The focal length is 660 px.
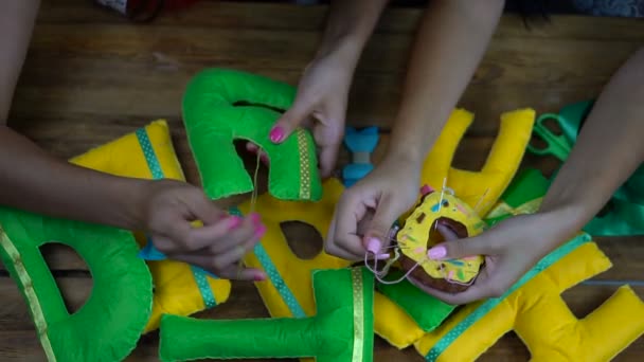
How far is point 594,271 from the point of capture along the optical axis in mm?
867

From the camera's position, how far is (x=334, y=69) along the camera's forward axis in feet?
2.89

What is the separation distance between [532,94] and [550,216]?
306 mm

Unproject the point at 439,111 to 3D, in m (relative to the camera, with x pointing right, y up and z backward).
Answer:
(0.16, 0.09, -0.89)

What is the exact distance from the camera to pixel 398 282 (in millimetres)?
816

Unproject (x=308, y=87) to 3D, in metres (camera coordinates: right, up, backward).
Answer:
(-0.02, 0.12, -0.87)

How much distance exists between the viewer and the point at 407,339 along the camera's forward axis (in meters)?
0.82

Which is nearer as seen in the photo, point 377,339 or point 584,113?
point 377,339

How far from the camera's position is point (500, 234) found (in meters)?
0.77

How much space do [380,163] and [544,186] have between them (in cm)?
26

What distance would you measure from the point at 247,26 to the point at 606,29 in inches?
23.6

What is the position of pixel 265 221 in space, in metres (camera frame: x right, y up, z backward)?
(-0.08, -0.05, -0.87)

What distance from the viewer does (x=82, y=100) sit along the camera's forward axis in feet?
3.17

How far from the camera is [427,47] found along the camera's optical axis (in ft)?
3.02

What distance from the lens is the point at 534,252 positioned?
792 mm

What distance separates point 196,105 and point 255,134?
0.09m

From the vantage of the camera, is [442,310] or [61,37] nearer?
[442,310]

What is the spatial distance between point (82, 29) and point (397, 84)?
19.5 inches

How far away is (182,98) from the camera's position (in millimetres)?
955

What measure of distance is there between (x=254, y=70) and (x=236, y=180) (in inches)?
11.1

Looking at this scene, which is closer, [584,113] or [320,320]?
[320,320]
